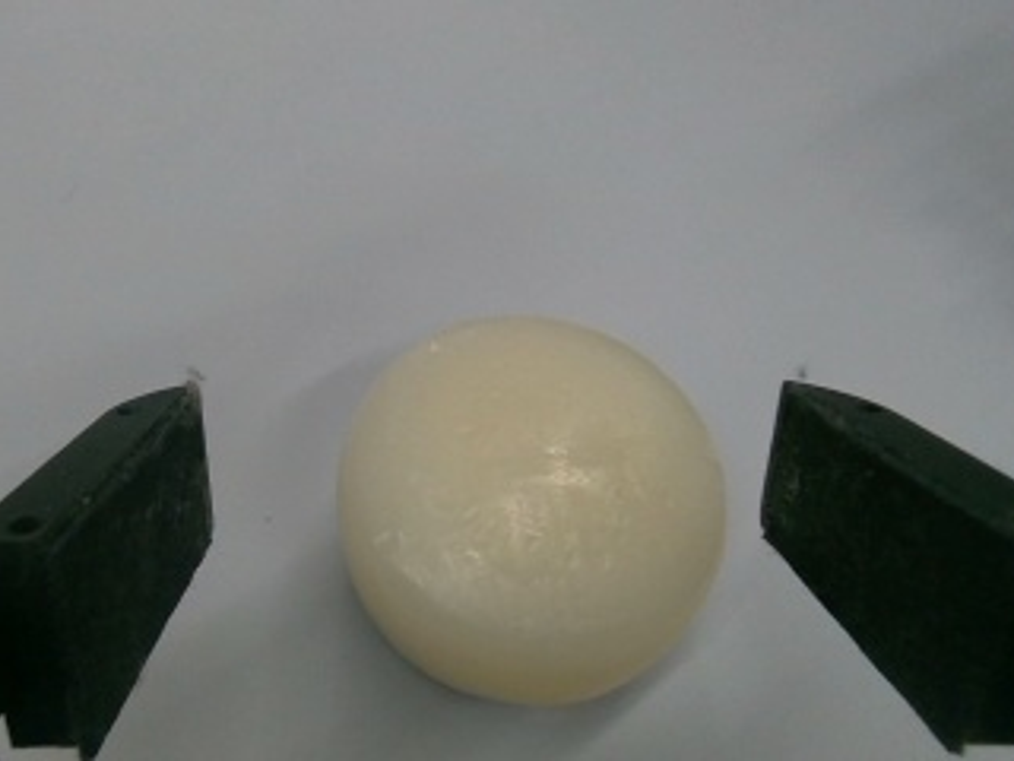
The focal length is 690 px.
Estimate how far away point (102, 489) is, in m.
0.071
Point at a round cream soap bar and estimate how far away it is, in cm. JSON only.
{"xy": [533, 477], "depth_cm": 10.9}
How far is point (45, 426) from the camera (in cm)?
15.0
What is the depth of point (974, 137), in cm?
22.1
